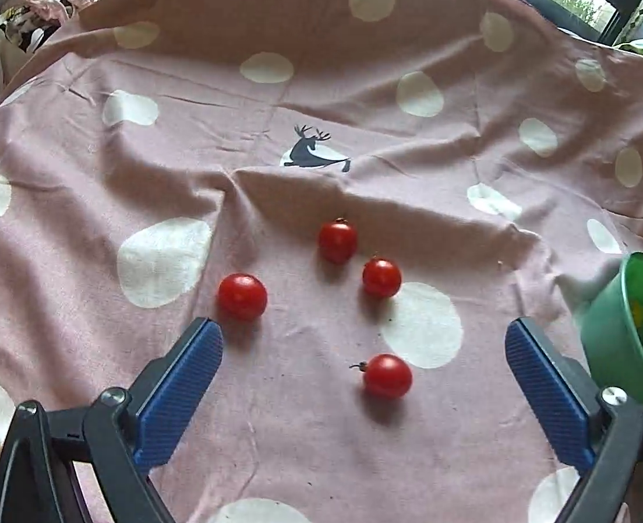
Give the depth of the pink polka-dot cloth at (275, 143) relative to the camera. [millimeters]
322mm

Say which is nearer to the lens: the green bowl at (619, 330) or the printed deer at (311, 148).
the green bowl

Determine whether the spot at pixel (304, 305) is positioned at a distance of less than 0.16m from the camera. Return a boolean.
false

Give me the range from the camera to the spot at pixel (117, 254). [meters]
0.202m

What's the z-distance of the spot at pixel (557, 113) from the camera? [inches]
17.0in

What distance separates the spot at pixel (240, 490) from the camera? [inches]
6.2in

